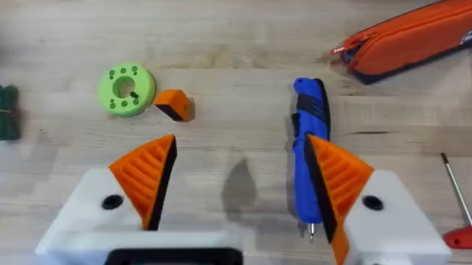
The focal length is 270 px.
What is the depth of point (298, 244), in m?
0.377
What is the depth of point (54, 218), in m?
0.415
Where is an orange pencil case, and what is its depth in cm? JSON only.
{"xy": [413, 40], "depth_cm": 34.7}
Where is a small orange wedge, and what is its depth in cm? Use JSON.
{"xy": [173, 104], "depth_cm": 36.2}
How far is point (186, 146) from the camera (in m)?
0.421
